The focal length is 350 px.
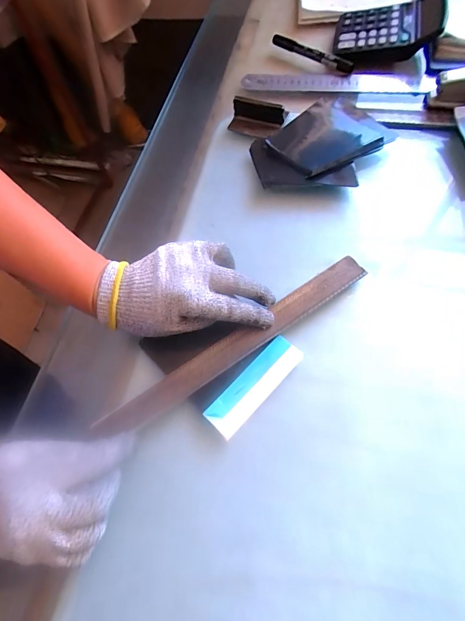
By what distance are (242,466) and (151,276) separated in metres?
0.178

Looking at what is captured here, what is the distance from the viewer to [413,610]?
24.9 centimetres

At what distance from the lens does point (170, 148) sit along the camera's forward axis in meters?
0.488

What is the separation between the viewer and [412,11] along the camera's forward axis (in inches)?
21.43

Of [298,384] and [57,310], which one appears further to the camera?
[57,310]

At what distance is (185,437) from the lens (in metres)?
0.297

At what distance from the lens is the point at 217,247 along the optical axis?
31.5 cm

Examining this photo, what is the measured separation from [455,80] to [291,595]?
23.50 inches

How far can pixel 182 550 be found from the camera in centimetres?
27.0

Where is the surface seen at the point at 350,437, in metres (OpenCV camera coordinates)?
(0.100, 0.109, 0.302)

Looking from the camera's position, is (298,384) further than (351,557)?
Yes

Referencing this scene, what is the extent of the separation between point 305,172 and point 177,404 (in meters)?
0.296

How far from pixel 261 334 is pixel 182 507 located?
0.158 m

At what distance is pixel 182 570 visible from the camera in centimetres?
26.5

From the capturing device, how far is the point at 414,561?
0.852 feet

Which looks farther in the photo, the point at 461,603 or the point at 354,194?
the point at 354,194

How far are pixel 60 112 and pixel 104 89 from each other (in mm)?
305

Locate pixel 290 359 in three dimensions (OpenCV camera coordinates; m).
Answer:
(0.052, 0.044, 0.314)

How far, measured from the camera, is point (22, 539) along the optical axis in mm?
222

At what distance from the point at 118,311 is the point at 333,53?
0.511 metres

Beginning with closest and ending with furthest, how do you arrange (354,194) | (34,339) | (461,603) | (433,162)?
(461,603)
(354,194)
(433,162)
(34,339)

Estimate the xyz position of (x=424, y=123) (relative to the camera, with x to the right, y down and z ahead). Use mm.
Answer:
(256, -249, 460)

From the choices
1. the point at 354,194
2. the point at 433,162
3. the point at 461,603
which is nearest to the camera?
the point at 461,603
